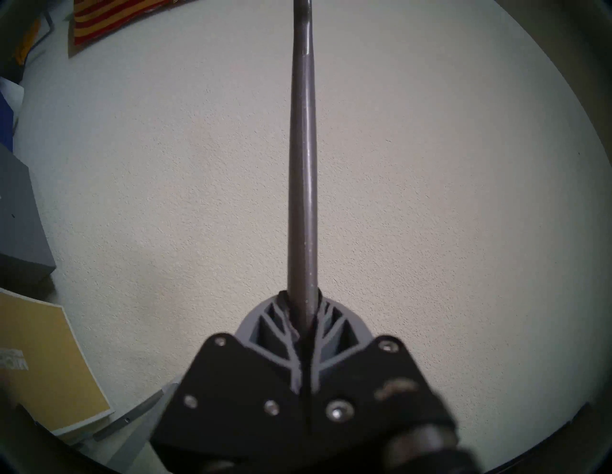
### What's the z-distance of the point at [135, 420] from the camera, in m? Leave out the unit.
0.222

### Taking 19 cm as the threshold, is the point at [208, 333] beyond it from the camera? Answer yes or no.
Yes

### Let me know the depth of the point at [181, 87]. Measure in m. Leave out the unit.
0.372

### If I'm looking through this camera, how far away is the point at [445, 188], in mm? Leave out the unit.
419

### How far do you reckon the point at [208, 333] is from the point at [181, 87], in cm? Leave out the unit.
40.8

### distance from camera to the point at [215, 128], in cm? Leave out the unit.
36.5

